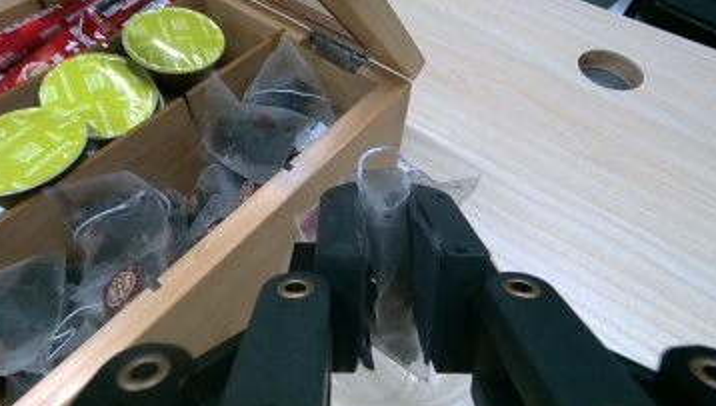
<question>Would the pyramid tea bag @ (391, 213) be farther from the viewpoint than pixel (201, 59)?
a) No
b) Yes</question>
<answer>a) No</answer>
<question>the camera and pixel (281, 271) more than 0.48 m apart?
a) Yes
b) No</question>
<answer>b) No</answer>
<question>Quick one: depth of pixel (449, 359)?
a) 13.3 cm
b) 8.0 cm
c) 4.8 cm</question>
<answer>b) 8.0 cm</answer>
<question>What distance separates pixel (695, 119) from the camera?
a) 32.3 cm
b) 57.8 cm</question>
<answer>a) 32.3 cm</answer>
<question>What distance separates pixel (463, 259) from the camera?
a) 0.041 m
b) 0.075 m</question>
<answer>b) 0.075 m</answer>
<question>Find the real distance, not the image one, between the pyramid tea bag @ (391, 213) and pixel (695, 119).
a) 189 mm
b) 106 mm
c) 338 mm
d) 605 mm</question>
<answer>c) 338 mm</answer>
